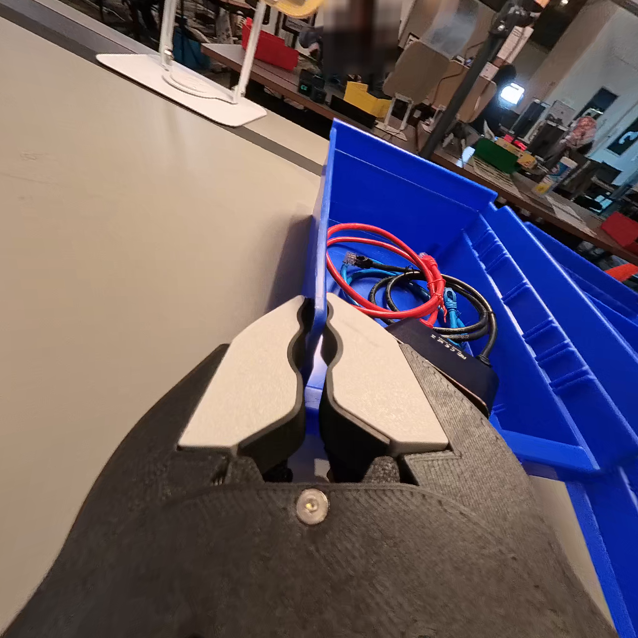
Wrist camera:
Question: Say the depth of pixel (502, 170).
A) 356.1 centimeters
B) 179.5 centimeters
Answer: B

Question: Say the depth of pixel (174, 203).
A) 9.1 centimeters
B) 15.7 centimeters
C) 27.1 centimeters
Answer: C

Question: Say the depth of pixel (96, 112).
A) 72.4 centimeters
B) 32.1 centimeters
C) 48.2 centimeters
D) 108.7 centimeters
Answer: B

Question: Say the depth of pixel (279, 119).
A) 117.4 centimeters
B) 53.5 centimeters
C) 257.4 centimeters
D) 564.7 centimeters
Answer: B

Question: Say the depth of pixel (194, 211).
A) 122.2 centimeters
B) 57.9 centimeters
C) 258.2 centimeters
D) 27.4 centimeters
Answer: D

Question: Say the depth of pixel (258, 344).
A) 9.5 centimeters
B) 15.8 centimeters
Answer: A

